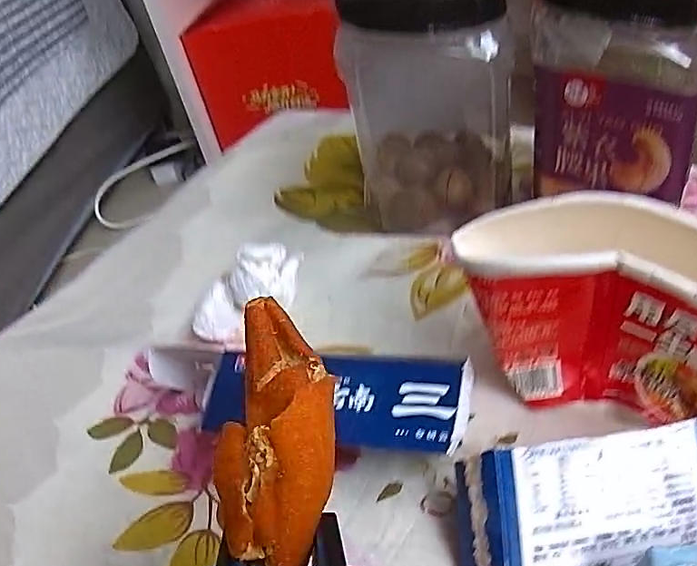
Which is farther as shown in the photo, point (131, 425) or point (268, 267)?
point (268, 267)

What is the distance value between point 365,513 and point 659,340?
0.15m

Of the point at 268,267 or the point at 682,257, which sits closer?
the point at 682,257

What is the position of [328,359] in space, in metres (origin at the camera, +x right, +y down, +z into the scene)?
(-0.008, 0.033, 0.238)

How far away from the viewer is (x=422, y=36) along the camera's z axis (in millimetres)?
264

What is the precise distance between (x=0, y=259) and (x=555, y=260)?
75.2cm

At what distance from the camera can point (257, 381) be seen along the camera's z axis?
124mm

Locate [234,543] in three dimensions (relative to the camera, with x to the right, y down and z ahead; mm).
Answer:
(-21, 48, 94)

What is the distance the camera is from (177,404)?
288 mm

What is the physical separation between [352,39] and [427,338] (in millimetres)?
166

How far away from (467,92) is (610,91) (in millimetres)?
76

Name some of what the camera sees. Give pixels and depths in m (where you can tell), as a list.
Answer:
- blue-and-white carton [584,512]: 0.183 m
- crushed red paper cup [621,312]: 0.216 m
- dark blue box [339,394]

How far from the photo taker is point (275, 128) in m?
0.51

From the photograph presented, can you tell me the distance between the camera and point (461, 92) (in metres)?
0.29

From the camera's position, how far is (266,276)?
31.7cm

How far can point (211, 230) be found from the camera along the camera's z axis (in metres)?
0.41

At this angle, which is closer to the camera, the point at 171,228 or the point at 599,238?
the point at 599,238

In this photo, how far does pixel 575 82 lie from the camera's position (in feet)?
0.85
